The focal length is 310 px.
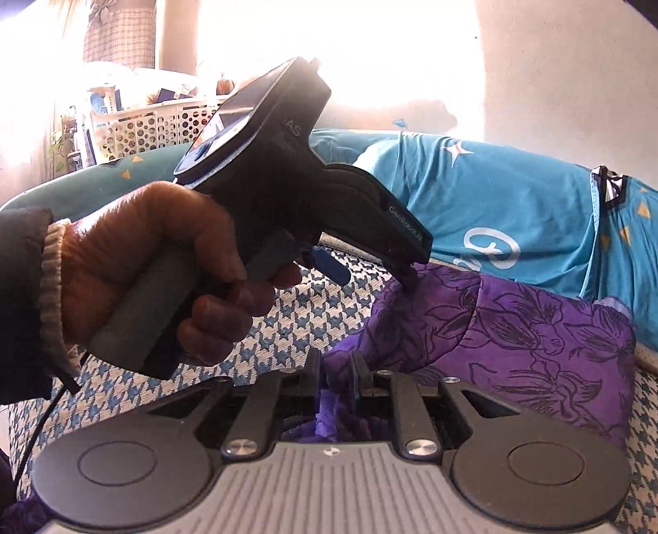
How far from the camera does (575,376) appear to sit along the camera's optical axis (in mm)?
152

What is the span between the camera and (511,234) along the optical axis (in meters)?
0.313

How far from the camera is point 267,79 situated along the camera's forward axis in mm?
139

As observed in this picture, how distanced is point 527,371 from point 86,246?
0.854ft

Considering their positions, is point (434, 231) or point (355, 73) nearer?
point (434, 231)

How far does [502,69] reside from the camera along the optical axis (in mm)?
308

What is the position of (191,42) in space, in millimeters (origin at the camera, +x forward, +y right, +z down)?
(782, -521, -907)

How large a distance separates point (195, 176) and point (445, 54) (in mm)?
452

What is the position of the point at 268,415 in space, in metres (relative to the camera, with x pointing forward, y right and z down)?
(0.070, -0.015, 0.032)

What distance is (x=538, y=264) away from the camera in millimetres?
296

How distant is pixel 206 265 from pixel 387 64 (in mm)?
512

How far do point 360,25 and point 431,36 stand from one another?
157mm

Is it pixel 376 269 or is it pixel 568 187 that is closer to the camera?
pixel 568 187

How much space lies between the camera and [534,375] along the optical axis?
16.5 centimetres

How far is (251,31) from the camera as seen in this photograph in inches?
23.75

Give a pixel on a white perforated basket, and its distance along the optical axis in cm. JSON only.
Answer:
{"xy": [152, 127], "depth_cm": 53.6}

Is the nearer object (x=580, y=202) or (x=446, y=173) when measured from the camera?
(x=580, y=202)

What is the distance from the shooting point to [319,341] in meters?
0.279
